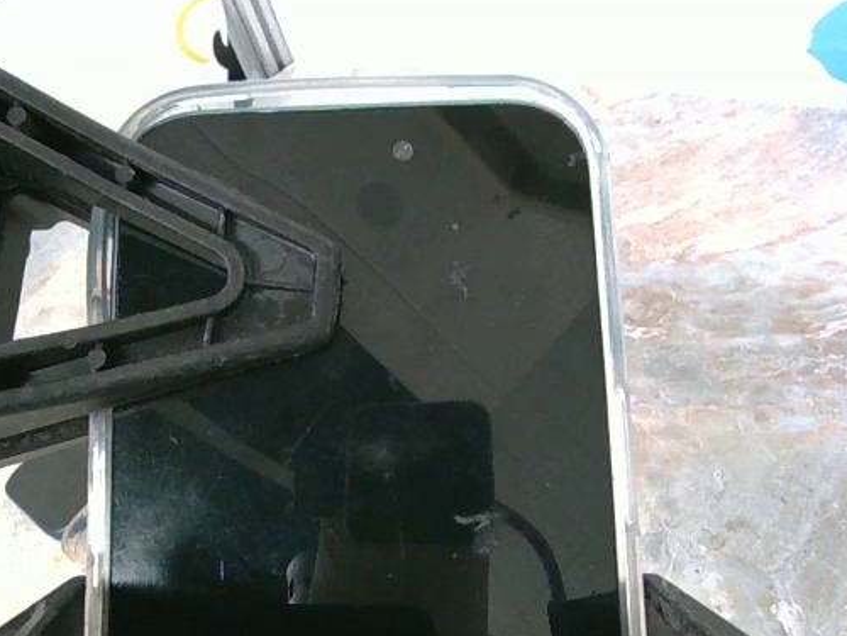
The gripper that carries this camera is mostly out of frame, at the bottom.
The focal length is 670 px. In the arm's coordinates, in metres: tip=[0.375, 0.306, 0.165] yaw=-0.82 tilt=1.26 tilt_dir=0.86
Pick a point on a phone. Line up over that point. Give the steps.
Phone: pixel (363, 543)
Going straight down, the gripper lands at: (366, 613)
Offset right in the image ~ 0.003 m
Offset up in the image ~ 0.006 m
Image right, in the arm's axes = (cos(yaw), sin(yaw)) = (cos(-0.82), sin(-0.82)) = (0.682, -0.731)
Image up, in the arm's axes = (-sin(yaw), cos(yaw)) = (0.731, 0.682)
Move = offset right * image right + offset up * image up = 0.003 * (0.682, -0.731) + 0.006 * (0.731, 0.682) = (0.006, 0.002) m
Goal = tip + move = (0.375, 0.306) + (0.006, 0.002) = (0.381, 0.308) m
Distance to move = sqrt(0.006**2 + 0.002**2) = 0.006 m
Lined up before moving (within 0.02 m)? 0.006 < 0.02, so yes
